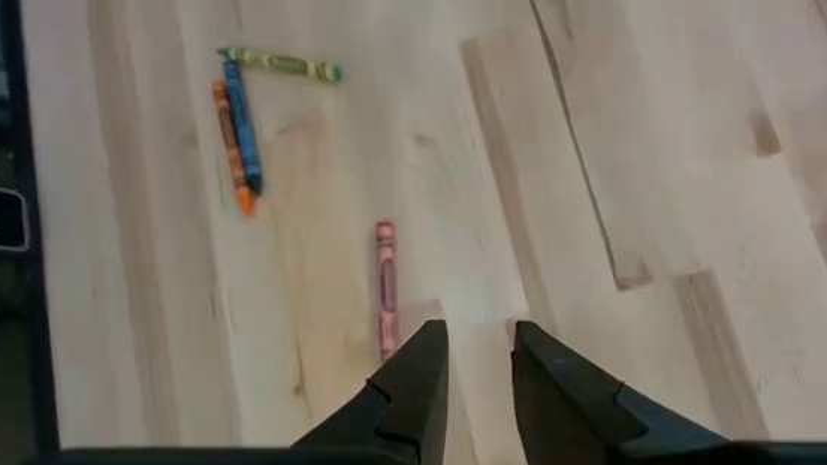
Q: which one's farther from the fingertips, the yellow-green crayon at (247, 57) or the orange crayon at (244, 195)?
a: the orange crayon
b: the yellow-green crayon
A: b
Q: Find the orange crayon at (244, 195) in the image. Is the red crayon at (383, 226) to the right or left of it?
a: left
b: right
A: b
Q: As the frame is displayed, does the red crayon at (383, 226) sit down or up from the yellow-green crayon at (247, 57)?
a: down
b: up
A: a
